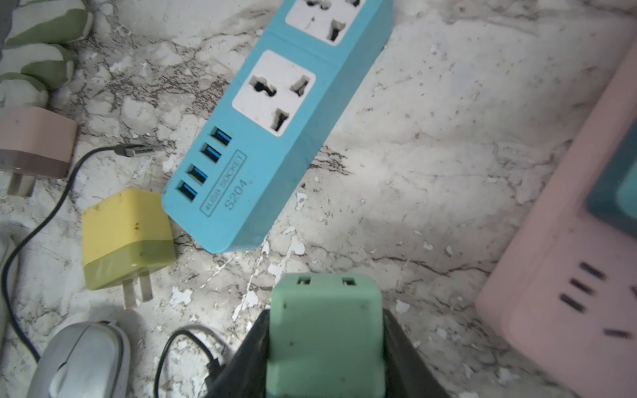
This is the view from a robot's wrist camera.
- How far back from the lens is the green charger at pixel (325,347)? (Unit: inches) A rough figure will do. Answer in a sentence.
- Its depth is about 3 inches.
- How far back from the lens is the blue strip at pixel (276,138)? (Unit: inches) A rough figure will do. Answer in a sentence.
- Its depth is about 4 inches.
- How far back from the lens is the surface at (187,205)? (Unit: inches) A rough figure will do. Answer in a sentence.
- Its depth is about 4 inches.
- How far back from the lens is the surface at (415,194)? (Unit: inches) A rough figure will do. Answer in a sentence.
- Its depth is about 5 inches.
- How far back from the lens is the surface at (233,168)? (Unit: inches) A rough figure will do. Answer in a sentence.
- Its depth is about 4 inches.
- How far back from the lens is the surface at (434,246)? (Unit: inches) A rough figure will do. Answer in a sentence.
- Its depth is about 4 inches.
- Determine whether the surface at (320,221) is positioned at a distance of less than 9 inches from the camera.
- yes
